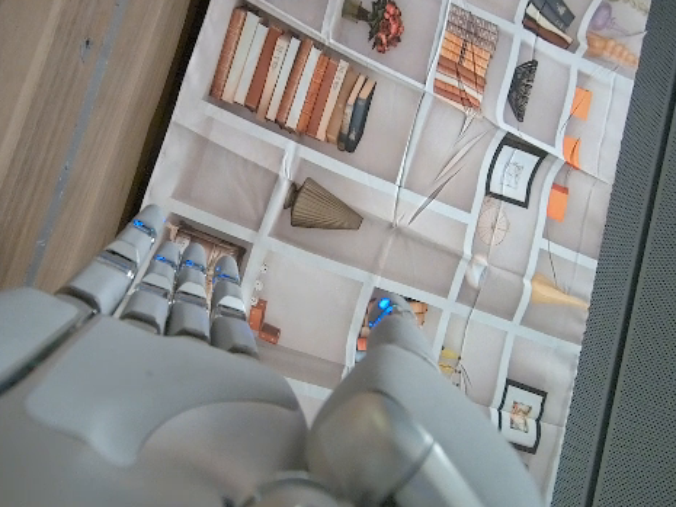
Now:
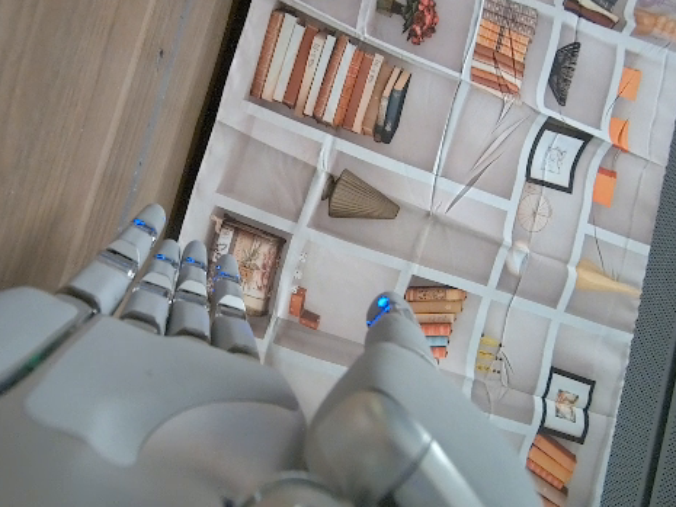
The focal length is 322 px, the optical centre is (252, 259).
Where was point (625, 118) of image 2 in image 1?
[577, 137]
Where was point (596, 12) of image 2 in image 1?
[552, 32]
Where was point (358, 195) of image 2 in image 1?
[321, 204]
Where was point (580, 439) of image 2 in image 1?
[532, 449]
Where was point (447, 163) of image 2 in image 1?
[410, 174]
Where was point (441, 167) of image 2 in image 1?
[404, 179]
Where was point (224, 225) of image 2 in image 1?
[180, 233]
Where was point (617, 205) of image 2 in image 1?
[568, 220]
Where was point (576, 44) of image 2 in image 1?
[534, 62]
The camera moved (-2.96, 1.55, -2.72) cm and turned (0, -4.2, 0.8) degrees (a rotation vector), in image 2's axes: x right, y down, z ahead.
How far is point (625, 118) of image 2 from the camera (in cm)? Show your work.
Match in image 1: (577, 137)
Lens distortion: small, but non-square pixels can throw off triangulation
Depth ≈ 60.2 cm
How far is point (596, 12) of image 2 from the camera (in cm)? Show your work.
Match in image 1: (552, 32)
Lens distortion: small, but non-square pixels can throw off triangulation
Depth ≈ 60.4 cm
